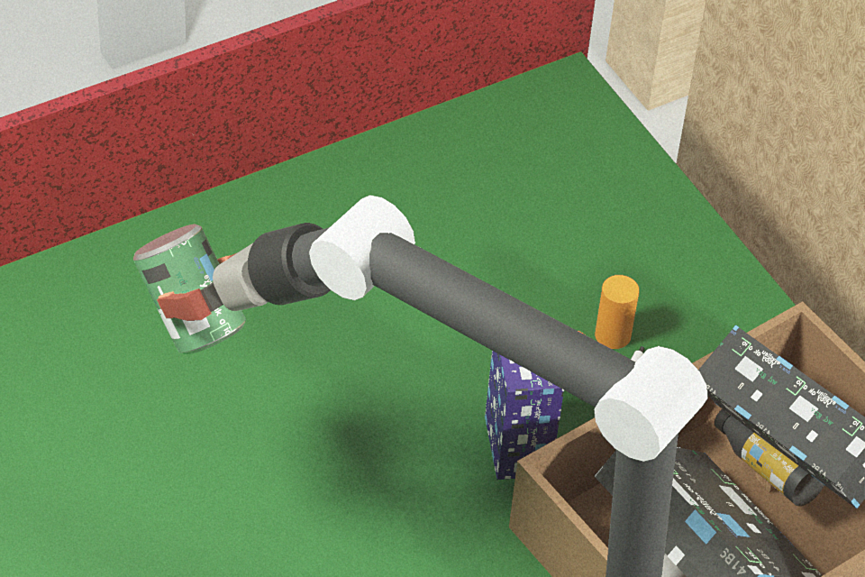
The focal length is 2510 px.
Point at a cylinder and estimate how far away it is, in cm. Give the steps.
Position in the image: (616, 311)
Edges: (599, 309), (634, 314)
Apparent size = sqrt((634 - 599)^2 + (314 - 309)^2) = 35 px
Real size ≈ 4.0 cm
Depth = focal length * real size / apparent size = 2510 * 4.0 / 35 = 286.9 cm
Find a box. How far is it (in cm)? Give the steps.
Position in the image: (789, 412)
Edges: (773, 445), (818, 384)
Apparent size = sqrt((818 - 773)^2 + (445 - 384)^2) = 76 px
Real size ≈ 8.1 cm
Depth = focal length * real size / apparent size = 2510 * 8.1 / 76 = 267.5 cm
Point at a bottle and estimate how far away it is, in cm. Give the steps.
Position in the image: (769, 462)
Edges: (714, 423), (814, 498)
Apparent size = sqrt((814 - 714)^2 + (498 - 423)^2) = 125 px
Real size ≈ 14.3 cm
Depth = focal length * real size / apparent size = 2510 * 14.3 / 125 = 287.1 cm
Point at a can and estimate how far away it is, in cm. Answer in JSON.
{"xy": [186, 273], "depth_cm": 243.0}
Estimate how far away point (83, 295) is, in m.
2.914
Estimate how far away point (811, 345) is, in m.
2.810
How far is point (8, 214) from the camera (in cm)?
287.9
